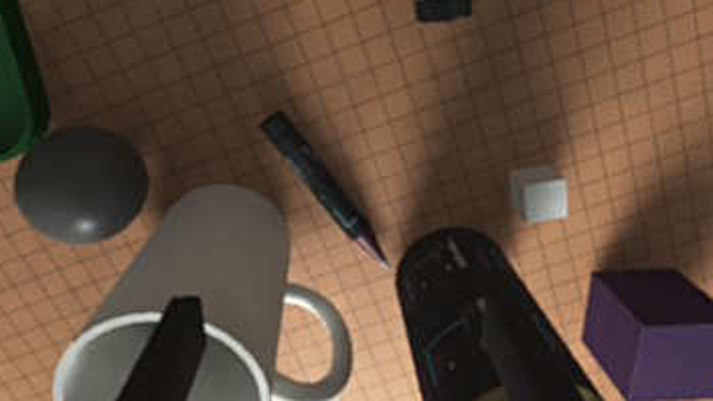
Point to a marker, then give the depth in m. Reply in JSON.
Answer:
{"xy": [321, 183], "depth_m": 0.247}

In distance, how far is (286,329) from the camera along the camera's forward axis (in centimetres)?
30.1

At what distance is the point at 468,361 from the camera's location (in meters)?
0.187

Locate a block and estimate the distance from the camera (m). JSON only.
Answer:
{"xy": [537, 193], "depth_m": 0.249}

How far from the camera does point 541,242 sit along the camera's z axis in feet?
0.939

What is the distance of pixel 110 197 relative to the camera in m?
0.208

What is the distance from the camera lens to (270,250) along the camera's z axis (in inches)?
9.02

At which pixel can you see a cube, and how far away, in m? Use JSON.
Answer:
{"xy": [659, 335], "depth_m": 0.254}

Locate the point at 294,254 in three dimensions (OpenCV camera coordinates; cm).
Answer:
(-3.6, 3.0, 28.0)

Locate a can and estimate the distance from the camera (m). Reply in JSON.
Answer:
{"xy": [466, 375], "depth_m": 0.183}

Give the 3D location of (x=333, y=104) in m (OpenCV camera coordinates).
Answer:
(-0.012, -0.051, 0.245)

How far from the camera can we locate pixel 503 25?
0.234 m

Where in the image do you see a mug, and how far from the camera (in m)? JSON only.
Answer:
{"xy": [242, 308], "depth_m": 0.179}

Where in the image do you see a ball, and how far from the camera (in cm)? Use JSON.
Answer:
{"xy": [80, 185], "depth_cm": 20.0}

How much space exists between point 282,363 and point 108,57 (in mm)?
206

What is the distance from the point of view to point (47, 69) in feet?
0.752

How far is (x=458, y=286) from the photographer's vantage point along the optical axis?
22.5cm
